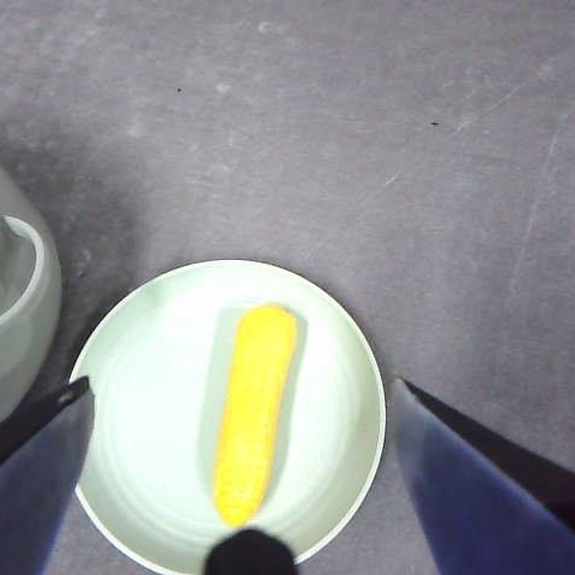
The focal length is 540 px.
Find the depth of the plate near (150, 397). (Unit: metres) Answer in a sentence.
The range from the camera to the plate near (150, 397) is 0.363 metres.
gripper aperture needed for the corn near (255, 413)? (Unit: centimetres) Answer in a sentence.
To fit around the corn near (255, 413), the fingers should spread 3.1 centimetres.
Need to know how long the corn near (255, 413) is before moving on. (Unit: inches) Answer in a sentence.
The physical length of the corn near (255, 413) comes to roughly 5.2 inches.
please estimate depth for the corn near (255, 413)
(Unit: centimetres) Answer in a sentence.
The corn near (255, 413) is at a depth of 31.7 centimetres.
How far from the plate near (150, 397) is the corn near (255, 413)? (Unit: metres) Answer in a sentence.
From the corn near (255, 413) to the plate near (150, 397) it is 0.083 metres.
